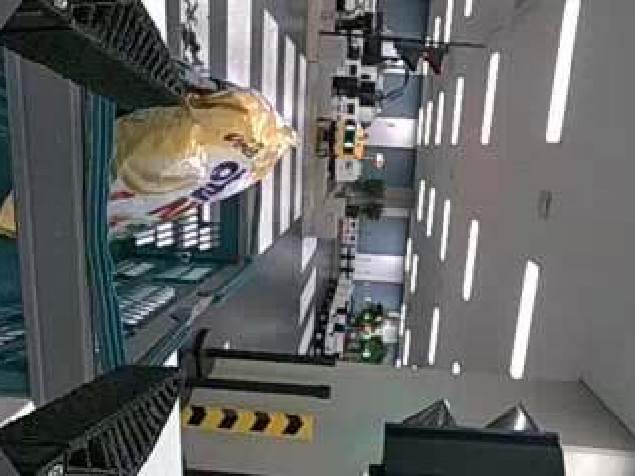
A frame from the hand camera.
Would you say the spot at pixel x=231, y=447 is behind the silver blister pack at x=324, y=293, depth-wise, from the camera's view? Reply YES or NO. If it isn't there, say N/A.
N/A
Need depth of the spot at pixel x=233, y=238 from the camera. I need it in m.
0.51
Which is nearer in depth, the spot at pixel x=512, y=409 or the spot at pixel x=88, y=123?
spot at pixel x=88, y=123
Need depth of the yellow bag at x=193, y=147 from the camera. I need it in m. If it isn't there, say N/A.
0.33
